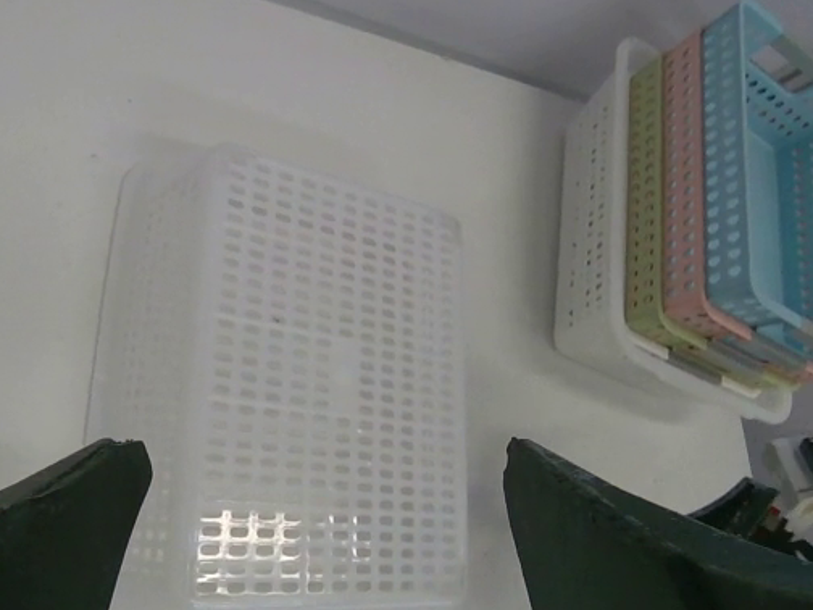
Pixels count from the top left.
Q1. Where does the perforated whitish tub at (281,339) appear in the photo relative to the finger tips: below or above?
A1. The perforated whitish tub at (281,339) appears above the finger tips in the photo.

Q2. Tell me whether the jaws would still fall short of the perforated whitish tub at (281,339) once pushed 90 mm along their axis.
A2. Yes

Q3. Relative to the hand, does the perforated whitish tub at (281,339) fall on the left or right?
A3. Left, no doubt.

